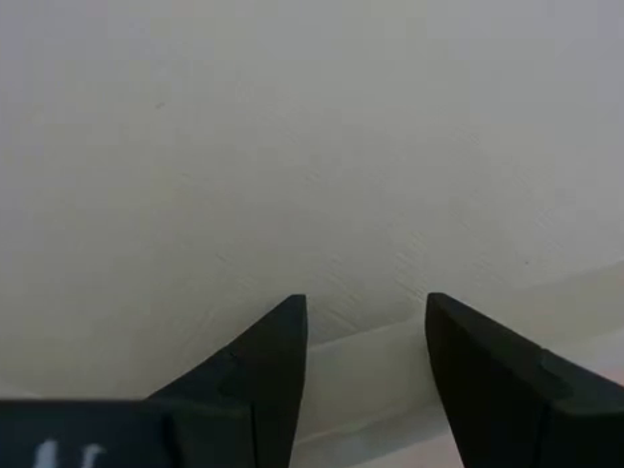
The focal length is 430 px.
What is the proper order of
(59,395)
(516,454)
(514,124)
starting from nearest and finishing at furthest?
(516,454)
(59,395)
(514,124)

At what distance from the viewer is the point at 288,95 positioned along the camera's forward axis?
0.11 metres

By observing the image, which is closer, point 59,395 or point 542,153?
point 59,395

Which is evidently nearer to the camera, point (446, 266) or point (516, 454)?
point (516, 454)

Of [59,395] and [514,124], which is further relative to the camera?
[514,124]

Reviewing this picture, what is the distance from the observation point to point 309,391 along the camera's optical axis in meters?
0.11

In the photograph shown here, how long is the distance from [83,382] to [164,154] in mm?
57

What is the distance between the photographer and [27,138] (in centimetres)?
9.9

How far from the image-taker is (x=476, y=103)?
119 millimetres

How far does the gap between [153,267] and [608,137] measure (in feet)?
0.45

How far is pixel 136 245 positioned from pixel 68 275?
17 mm

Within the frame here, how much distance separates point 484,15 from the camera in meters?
0.12

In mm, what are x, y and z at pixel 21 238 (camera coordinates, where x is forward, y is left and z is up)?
(99, 67, -1)

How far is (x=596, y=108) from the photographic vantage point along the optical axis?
126mm

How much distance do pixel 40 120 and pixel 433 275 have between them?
0.10 meters

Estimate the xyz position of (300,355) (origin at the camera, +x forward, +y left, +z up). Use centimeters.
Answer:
(9.1, 0.2, -2.6)

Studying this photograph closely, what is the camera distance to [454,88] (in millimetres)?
118

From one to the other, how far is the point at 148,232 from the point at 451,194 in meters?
0.08

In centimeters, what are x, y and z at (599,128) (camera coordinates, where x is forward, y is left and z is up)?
(12.6, -8.7, 3.2)

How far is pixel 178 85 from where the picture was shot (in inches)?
4.12

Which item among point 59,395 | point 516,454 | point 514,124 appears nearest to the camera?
point 516,454

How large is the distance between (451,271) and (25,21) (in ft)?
0.40

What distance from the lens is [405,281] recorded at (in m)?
0.12
